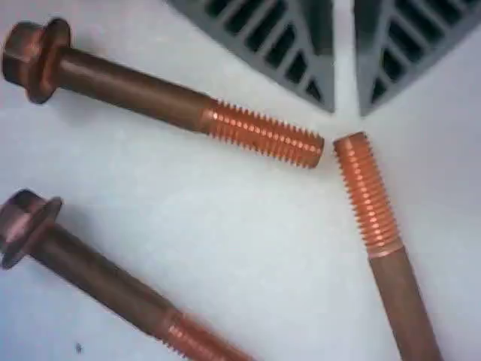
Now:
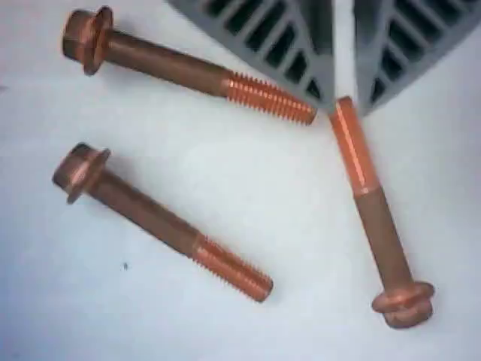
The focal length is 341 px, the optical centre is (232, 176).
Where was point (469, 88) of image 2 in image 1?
out of view
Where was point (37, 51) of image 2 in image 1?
out of view
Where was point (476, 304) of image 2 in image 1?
out of view
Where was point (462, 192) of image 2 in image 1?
out of view
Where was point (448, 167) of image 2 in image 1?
out of view
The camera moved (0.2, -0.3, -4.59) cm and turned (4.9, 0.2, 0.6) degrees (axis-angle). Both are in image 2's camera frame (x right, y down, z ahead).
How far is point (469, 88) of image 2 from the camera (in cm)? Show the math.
Match in image 1: out of view, so can't triangulate
Depth ~ 24.4 cm
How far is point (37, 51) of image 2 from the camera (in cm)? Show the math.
Match in image 1: out of view, so can't triangulate
Depth ~ 23.9 cm
